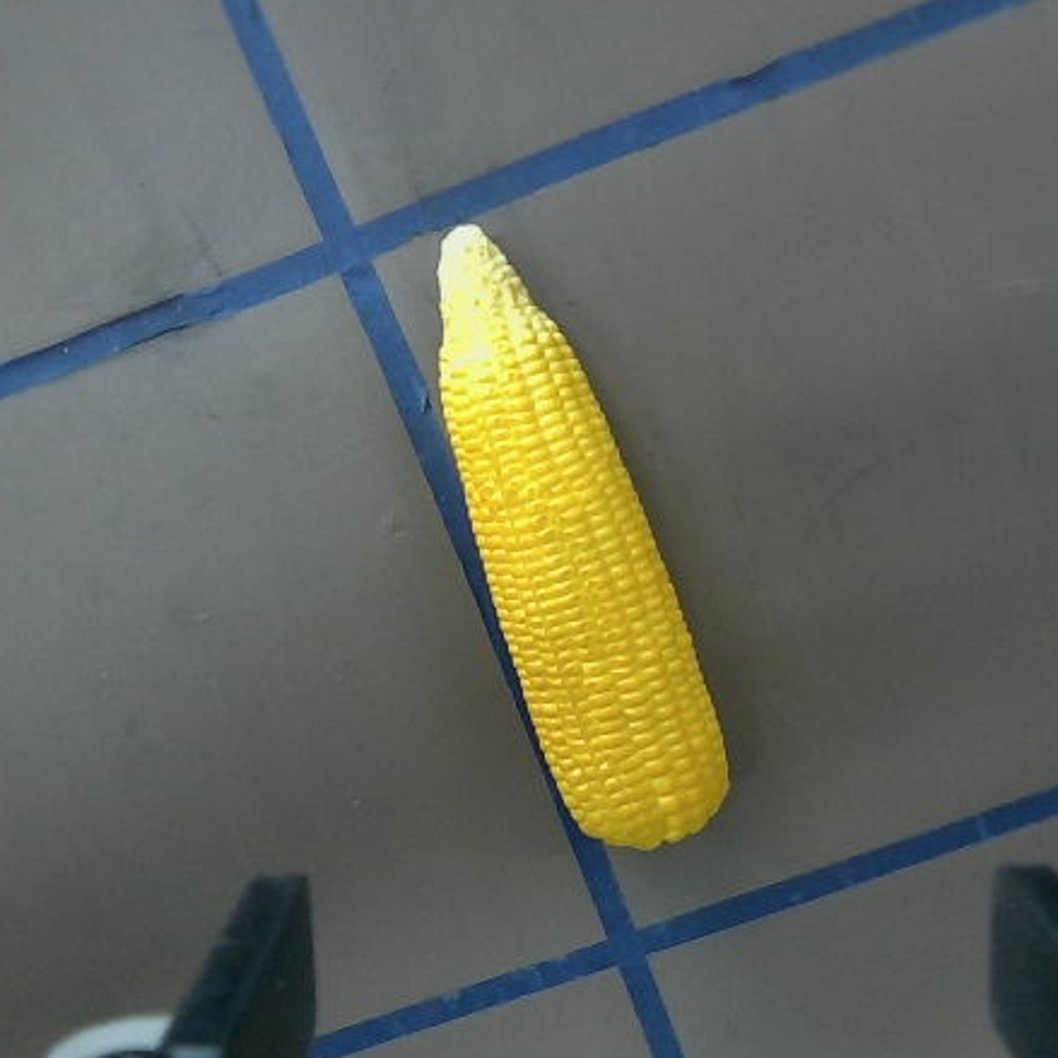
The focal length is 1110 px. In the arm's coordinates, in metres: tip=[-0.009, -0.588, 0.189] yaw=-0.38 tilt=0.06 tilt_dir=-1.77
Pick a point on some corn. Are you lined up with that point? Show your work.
Corn: pixel (584, 594)
Where the gripper would land: (596, 620)
Error right in the image ≈ -0.003 m
Error up in the image ≈ 0.007 m
Image right, in the arm's axes = (cos(yaw), sin(yaw)) = (cos(-0.38), sin(-0.38)) = (0.929, -0.371)
Image up, in the arm's axes = (-sin(yaw), cos(yaw)) = (0.371, 0.929)
Move = error right · image right + error up · image up = -0.003 · (0.929, -0.371) + 0.007 · (0.371, 0.929) = (0.000, 0.008) m
New position = tip + move = (-0.009, -0.588) + (0.000, 0.008) = (-0.009, -0.580) m
Length of the move = √(0.000² + 0.008²) = 0.008 m
Lined up (within 0.02 m)? 0.008 < 0.02, so yes
